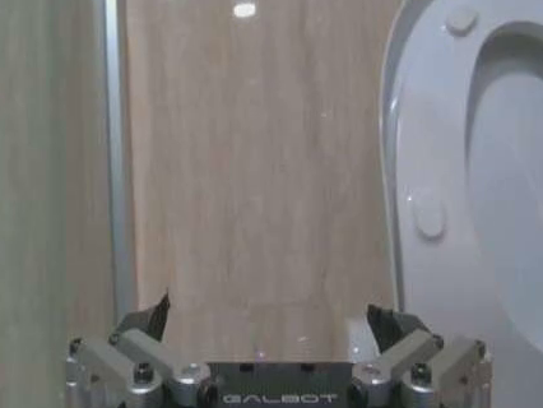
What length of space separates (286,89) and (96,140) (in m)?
0.324

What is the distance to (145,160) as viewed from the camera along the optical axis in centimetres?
71.5

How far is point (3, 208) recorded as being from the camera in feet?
1.262

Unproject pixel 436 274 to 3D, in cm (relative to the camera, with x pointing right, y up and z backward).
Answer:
(17.2, -5.6, -44.0)

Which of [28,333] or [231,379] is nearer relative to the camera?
[231,379]

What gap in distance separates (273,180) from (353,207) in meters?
0.142

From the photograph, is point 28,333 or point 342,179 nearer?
point 28,333

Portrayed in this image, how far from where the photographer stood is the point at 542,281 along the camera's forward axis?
508mm

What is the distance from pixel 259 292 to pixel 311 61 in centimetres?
31.7

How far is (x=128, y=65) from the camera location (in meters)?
0.718

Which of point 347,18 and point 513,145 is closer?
point 513,145

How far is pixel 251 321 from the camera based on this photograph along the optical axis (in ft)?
2.287

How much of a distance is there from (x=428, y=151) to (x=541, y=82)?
0.193 metres

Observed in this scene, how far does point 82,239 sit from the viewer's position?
0.578 meters

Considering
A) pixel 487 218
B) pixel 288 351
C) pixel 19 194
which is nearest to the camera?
pixel 19 194

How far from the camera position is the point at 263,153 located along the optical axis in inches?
28.32

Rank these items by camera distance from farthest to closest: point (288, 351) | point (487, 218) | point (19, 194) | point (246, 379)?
point (288, 351), point (487, 218), point (19, 194), point (246, 379)

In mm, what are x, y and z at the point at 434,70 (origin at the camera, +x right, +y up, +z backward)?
(200, 124, -514)

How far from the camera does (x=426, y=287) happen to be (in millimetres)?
436

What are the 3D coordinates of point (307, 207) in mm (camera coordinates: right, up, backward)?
(61, -4, -712)

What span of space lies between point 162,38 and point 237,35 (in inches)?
5.37

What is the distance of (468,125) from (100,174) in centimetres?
53.3

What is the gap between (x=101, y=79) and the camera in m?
0.661
